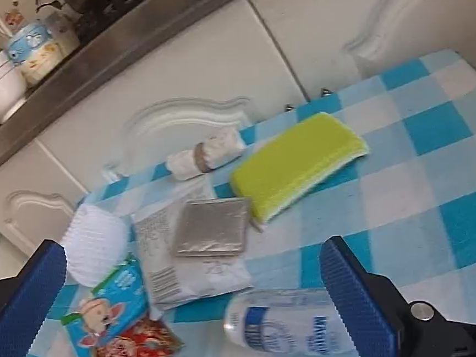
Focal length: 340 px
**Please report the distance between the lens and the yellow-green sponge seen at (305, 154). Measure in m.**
0.305

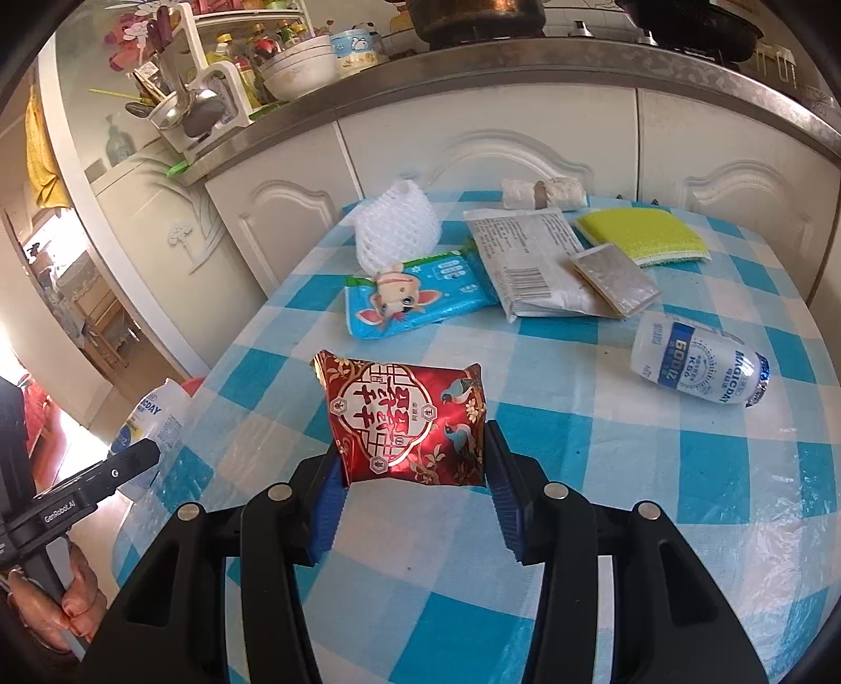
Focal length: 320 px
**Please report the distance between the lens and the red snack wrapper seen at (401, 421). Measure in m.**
0.107

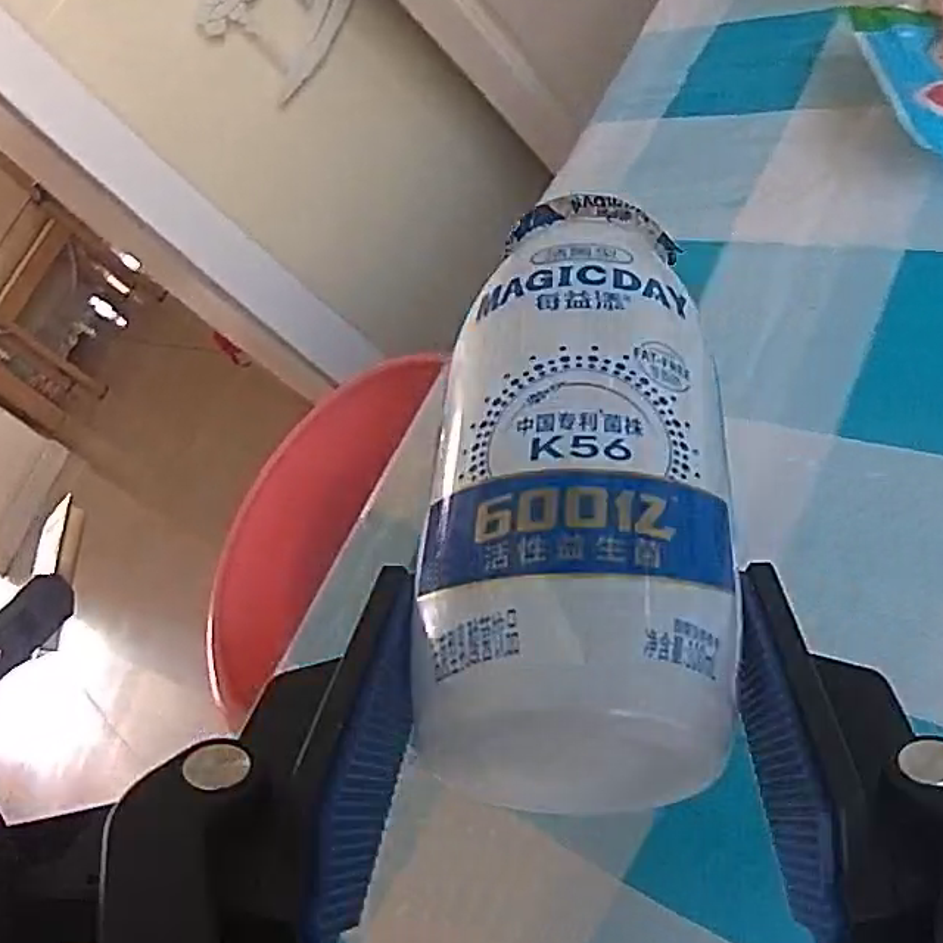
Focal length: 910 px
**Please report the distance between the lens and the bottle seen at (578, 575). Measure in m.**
0.097

